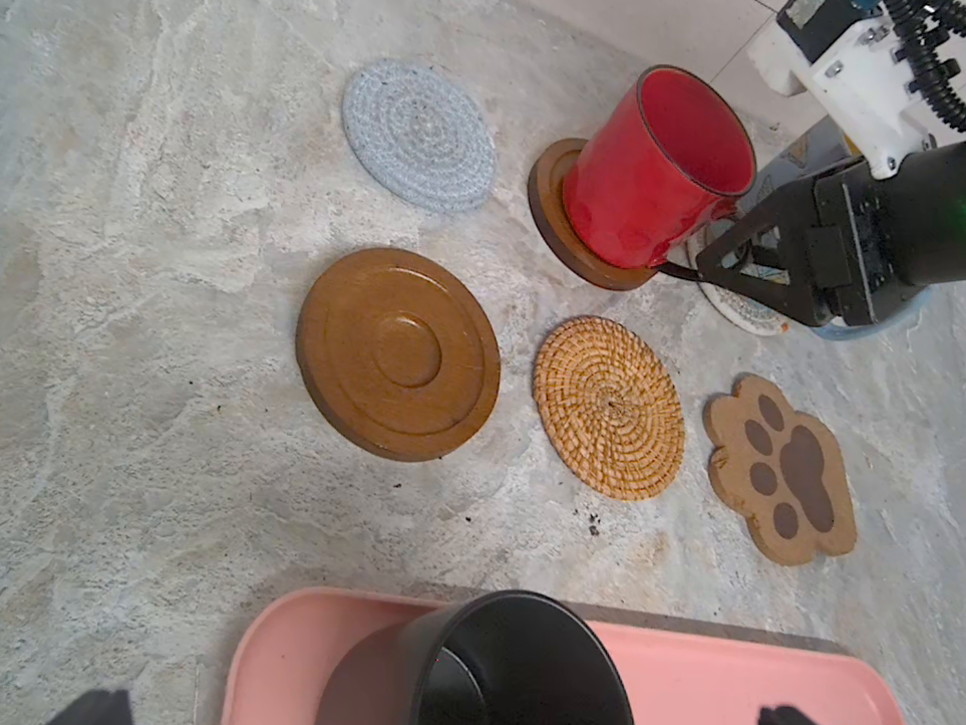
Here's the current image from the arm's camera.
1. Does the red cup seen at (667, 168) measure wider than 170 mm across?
No
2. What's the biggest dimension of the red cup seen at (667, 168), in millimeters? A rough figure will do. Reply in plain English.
The true length of the red cup seen at (667, 168), not its pixel size, is 119 mm.
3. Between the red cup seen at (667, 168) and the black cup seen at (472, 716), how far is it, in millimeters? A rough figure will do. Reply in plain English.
A string stretched from the black cup seen at (472, 716) to the red cup seen at (667, 168) would measure 275 mm.
